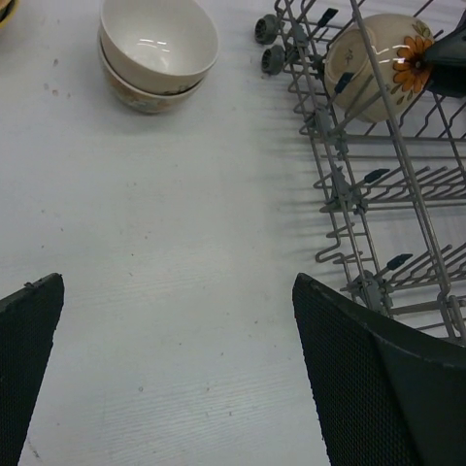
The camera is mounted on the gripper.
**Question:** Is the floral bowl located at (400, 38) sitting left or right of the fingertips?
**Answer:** Right

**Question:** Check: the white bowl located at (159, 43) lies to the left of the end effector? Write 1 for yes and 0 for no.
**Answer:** 1

